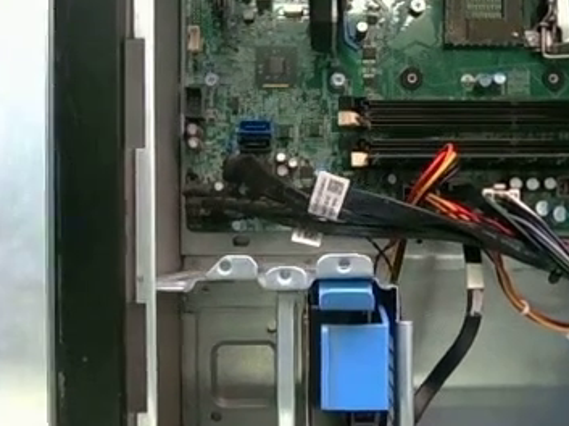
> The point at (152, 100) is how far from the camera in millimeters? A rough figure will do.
Roughly 190mm.
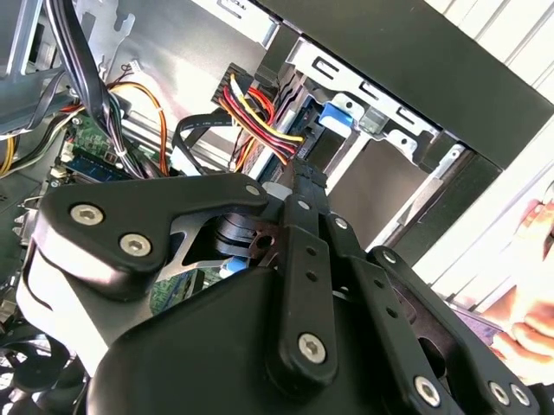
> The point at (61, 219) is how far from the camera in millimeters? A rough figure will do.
Roughly 69mm.
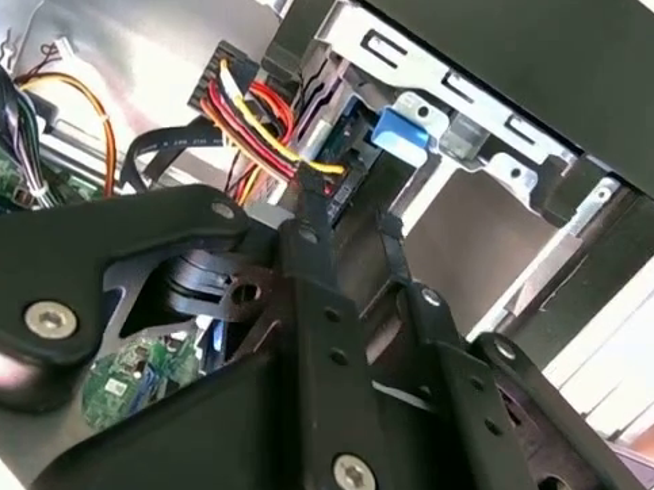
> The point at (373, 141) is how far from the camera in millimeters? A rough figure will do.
Roughly 159mm.
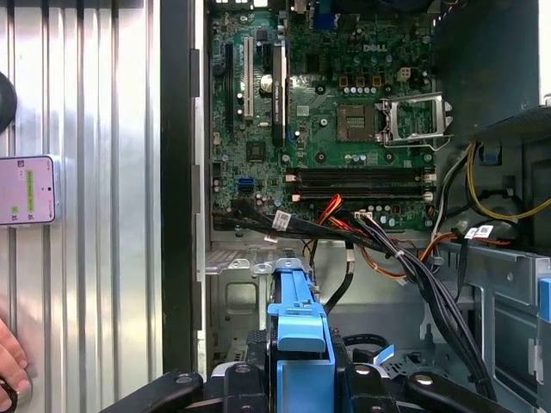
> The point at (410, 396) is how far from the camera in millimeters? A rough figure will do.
Roughly 104mm.
